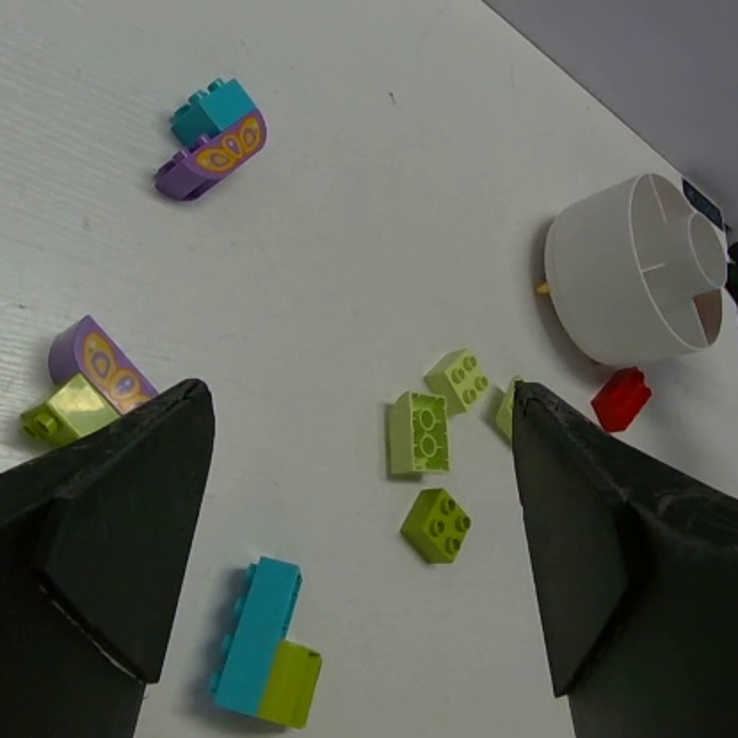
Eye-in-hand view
**Question:** Scanning upward from the bottom edge of the image, which of the purple brick near (x=84, y=351) or the lime brick near (x=436, y=525) do you hit first?
**Answer:** The lime brick

**Question:** Copying the photo's arrangement of the purple brick near (x=84, y=351) and the lime brick near (x=436, y=525) onto a shelf, which side would the lime brick near (x=436, y=525) occupy, left or right?
**Answer:** Right

**Question:** Shove the purple brick near (x=84, y=351) toward the lime brick near (x=436, y=525): does it go left or right in this picture?
**Answer:** Right

**Question:** Reading the image line by line, starting at the top like a page of text, which of the lime brick near (x=436, y=525) or the purple brick near (x=84, y=351) comes earlier?
**Answer:** The purple brick

